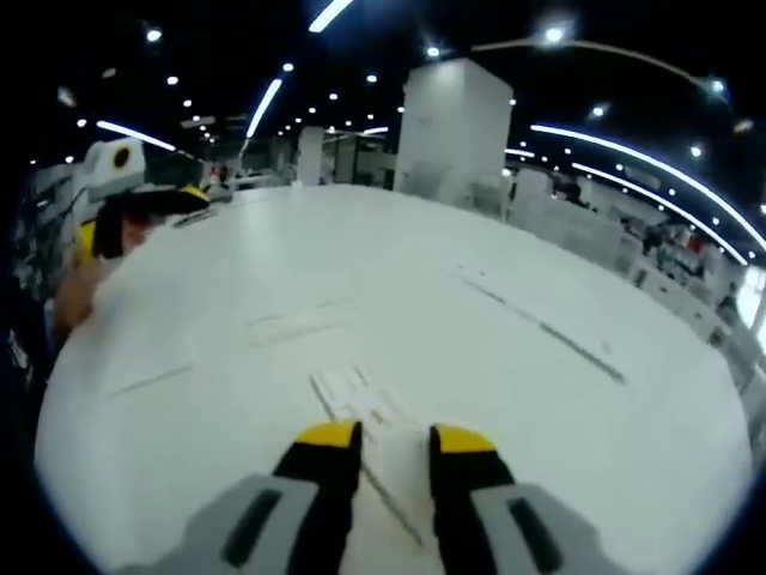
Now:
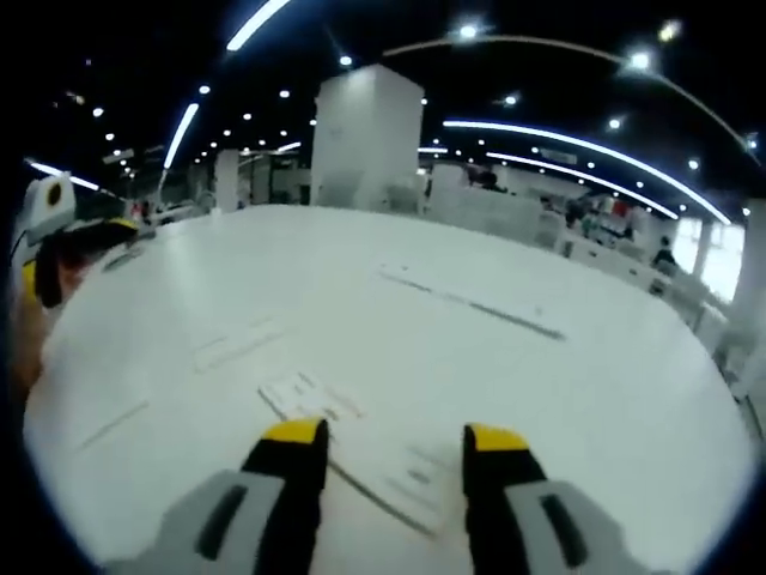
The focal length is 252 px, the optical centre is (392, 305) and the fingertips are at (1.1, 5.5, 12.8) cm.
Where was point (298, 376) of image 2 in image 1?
[353, 370]
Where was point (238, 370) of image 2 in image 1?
[292, 352]
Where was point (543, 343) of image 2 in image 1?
[603, 381]
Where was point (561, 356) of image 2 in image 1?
[616, 399]
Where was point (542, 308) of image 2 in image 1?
[609, 343]
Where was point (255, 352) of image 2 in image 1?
[313, 336]
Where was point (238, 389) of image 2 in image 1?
[289, 373]
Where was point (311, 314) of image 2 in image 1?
[379, 306]
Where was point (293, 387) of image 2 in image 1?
[346, 381]
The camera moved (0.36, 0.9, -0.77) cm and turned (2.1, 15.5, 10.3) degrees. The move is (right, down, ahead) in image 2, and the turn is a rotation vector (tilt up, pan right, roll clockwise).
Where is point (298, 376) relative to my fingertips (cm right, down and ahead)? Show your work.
Same point in image 1: (353, 370)
Lens distortion: too large to triangulate
Depth by eye: about 15.9 cm
Right of the camera: about -6.4 cm
Down from the camera: about 4.9 cm
Offset = (right, down, depth) - fingertips = (-6.4, 4.9, 15.9) - (1.1, 5.5, 12.8) = (-7.5, -0.6, 3.1) cm
Would the fingertips close on that exact spot? no
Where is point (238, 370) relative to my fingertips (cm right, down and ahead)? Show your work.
Same point in image 1: (292, 352)
Lens distortion: too large to triangulate
Depth by eye: about 15.5 cm
Right of the camera: about -11.2 cm
Down from the camera: about 4.8 cm
Offset = (right, down, depth) - fingertips = (-11.2, 4.8, 15.5) - (1.1, 5.5, 12.8) = (-12.3, -0.7, 2.7) cm
Would the fingertips close on that exact spot? no
